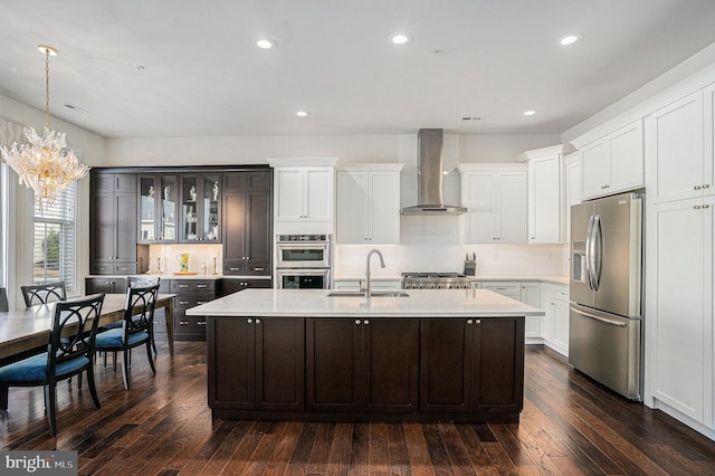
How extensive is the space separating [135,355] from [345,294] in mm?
3050

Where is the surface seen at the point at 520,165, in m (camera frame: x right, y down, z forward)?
(2.39, -1.06, 5.33)

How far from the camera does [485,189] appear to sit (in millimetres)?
5387

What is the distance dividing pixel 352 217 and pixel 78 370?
3577 millimetres

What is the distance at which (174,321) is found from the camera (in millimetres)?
5270

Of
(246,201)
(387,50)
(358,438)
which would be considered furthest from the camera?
(246,201)

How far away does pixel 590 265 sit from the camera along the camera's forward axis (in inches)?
142

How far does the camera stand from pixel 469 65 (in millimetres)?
3451

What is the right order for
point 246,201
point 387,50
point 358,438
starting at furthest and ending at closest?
1. point 246,201
2. point 387,50
3. point 358,438

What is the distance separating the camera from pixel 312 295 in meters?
3.40

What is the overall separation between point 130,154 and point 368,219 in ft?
13.3

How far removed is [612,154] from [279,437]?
152 inches

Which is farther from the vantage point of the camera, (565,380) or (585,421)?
(565,380)

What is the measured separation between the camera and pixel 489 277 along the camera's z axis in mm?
5188

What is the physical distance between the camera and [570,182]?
4820 mm

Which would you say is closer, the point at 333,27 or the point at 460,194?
the point at 333,27

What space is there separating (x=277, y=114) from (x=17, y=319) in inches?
135

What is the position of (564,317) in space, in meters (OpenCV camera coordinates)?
(2.60, 1.00, 4.54)

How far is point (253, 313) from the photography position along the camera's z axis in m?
2.67

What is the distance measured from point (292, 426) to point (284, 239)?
2.82 m

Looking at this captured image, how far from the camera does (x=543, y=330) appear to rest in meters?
5.09

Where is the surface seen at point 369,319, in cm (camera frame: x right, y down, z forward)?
(9, 62, 279)

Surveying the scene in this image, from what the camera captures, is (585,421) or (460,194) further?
(460,194)
